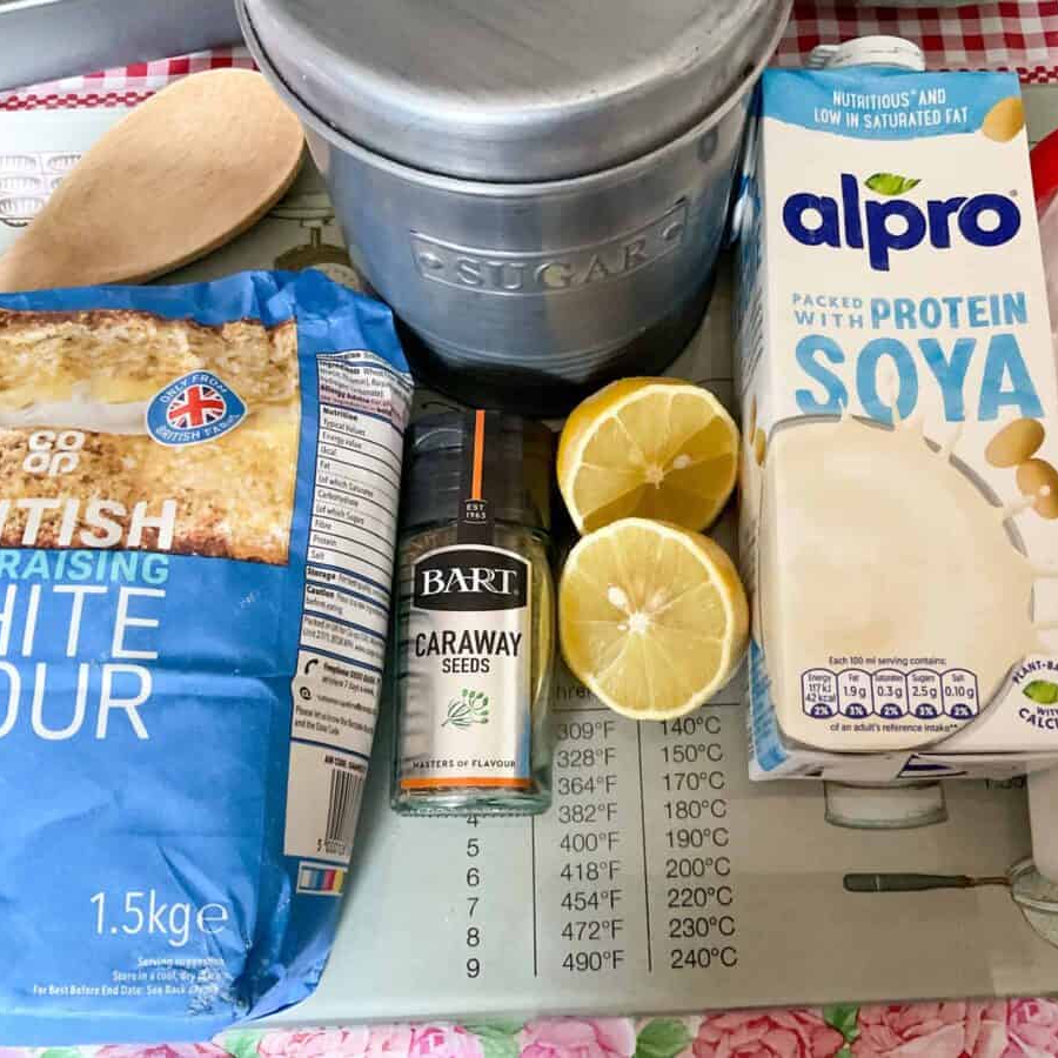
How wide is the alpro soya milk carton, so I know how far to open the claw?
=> 8.2cm
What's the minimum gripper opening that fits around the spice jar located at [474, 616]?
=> 4.4cm
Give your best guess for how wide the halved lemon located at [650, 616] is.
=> 5.4cm
